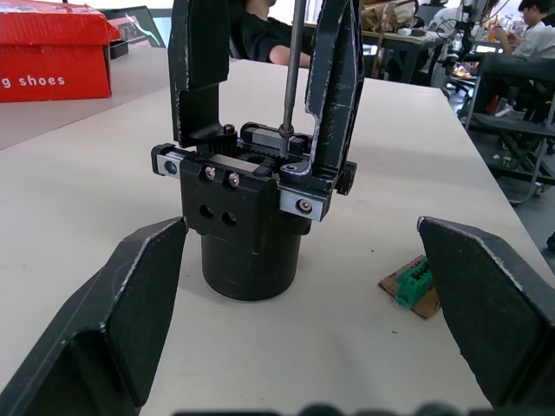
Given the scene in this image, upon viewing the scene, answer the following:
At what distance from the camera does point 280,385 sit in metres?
0.125

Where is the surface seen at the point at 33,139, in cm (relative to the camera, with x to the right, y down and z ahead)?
(-20.9, -5.7, 29.0)

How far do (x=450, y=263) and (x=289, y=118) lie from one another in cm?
8.0

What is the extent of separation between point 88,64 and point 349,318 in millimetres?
383

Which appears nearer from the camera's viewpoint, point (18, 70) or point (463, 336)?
point (463, 336)

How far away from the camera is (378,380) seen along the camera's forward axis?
129 millimetres

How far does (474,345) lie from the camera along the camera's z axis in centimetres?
7.3

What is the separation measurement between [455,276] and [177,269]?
0.071 m

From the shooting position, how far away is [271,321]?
0.490ft

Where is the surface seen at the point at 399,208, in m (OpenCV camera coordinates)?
(0.085, 0.001, 0.239)

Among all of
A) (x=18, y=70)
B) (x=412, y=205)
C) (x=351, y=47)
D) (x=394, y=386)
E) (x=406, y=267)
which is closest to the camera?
(x=351, y=47)

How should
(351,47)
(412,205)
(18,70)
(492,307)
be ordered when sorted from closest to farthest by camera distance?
(492,307) < (351,47) < (412,205) < (18,70)

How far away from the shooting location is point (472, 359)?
2.92 inches

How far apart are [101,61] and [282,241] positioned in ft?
1.157

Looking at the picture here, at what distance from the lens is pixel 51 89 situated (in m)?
0.370

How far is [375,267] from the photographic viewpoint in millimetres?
185

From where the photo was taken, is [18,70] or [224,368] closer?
[224,368]

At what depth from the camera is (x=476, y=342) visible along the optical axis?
72mm

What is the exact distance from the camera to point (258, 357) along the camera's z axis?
134 millimetres

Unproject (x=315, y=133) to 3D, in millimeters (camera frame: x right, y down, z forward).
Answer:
(12, -24, 113)

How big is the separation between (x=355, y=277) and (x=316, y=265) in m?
0.021

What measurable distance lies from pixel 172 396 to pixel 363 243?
12.8cm
